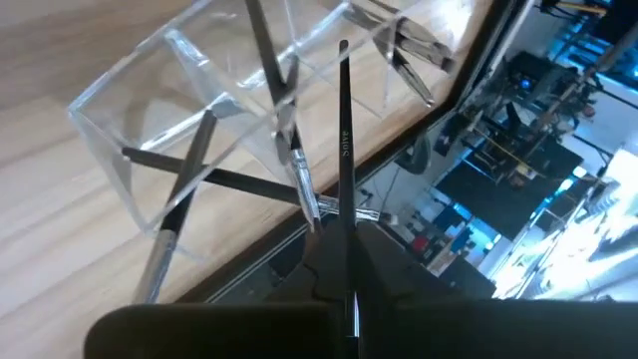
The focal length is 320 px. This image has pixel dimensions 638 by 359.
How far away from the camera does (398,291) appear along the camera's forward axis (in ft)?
0.206

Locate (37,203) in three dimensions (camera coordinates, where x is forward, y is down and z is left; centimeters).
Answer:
(16.0, 1.2, 14.0)

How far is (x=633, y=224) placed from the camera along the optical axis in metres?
3.370

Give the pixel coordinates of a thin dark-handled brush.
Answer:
(344, 150)

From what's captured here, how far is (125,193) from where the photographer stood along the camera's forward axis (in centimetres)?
18.6

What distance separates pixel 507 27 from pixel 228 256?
1.587ft

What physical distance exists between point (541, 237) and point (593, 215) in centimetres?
60.3

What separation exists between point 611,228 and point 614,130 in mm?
1057

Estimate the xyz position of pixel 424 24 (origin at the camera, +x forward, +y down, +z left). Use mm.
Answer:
(309, -151, -104)

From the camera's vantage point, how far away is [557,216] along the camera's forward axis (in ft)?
11.719

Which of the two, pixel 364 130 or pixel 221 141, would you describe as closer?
pixel 221 141

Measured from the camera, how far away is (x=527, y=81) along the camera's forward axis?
3477 mm

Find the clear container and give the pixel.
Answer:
[150, 130]

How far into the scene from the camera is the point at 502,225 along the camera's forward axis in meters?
3.438

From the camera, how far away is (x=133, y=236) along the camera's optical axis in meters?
0.221

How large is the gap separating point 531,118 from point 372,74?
4.088m

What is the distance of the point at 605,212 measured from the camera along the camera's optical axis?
348.1 centimetres

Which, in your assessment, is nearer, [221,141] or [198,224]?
[221,141]
